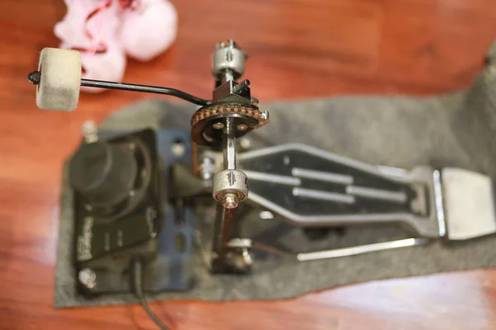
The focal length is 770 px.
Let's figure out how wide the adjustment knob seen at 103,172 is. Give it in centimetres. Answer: 6cm.
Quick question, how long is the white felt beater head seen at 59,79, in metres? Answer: 0.05m.
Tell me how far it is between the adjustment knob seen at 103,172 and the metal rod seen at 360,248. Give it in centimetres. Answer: 31cm.
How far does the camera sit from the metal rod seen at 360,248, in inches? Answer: 35in.
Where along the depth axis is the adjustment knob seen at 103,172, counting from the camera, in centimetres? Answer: 77cm.
